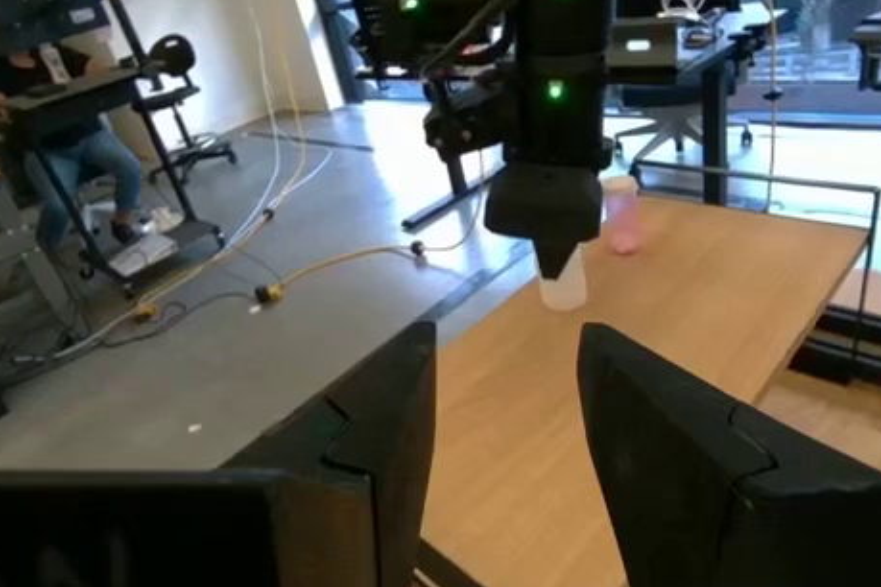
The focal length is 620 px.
For alignment with the white-capped bottle at (563,290), is a rightward move of the end effector required?
Yes
How far forward must the end effector still travel before its fingertips draw level with the white-capped bottle at (563,290) in metres? Number only.
0.326
